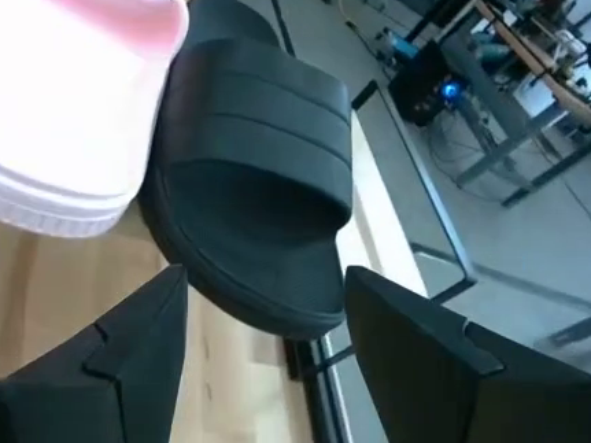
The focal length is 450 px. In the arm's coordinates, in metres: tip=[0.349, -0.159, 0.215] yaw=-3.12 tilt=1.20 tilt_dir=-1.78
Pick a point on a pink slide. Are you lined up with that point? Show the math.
Pink slide: pixel (66, 93)
Spot straight below the gripper: below the picture
Error right in the picture ≈ -0.066 m
Error up in the picture ≈ 0.105 m
Picture right, in the arm's axes = (cos(yaw), sin(yaw)) = (cos(-3.12), sin(-3.12)) = (-1.000, -0.022)
Picture up, in the arm's axes = (-sin(yaw), cos(yaw)) = (0.022, -1.000)
Move = error right * picture right + error up * picture up = -0.066 * (-1.000, -0.022) + 0.105 * (0.022, -1.000) = (0.068, -0.104) m
Target = tip + move = (0.349, -0.159) + (0.068, -0.104) = (0.417, -0.263) m
Distance to move = sqrt(0.068^2 + (-0.104)^2) = 0.124 m
Lined up (within 0.02 m)? 0.124 >= 0.02, so no
